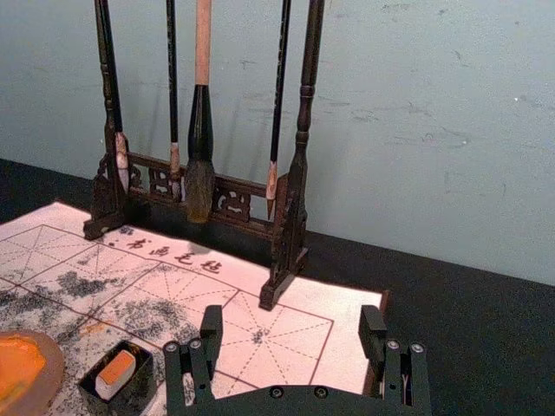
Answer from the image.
Question: In this picture, how far from the camera is the point at column 519, row 393? [mm] Roughly is fine. Format: JSON
Answer: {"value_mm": 265}

Question: In this picture, how far from the camera is the point at column 78, row 42? [mm] Roughly is fine. Format: JSON
Answer: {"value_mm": 518}

Question: In this picture, how far from the camera is the point at column 453, row 396? [mm] Roughly is fine. Format: JSON
Answer: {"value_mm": 258}

Question: In this picture, how far from the camera is the point at column 468, row 103? [mm] Roughly is fine. Format: JSON
Answer: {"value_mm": 375}

Question: In this picture, how far from the camera is the point at column 45, row 79? [mm] Roughly is fine. Format: JSON
Answer: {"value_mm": 572}

Question: In this picture, how far from the camera is the point at column 67, row 145? [mm] Roughly is fine. Format: JSON
Answer: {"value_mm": 608}

Question: Say the depth of the point at column 290, row 114. [mm] Roughly is fine. Format: JSON
Answer: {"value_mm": 445}

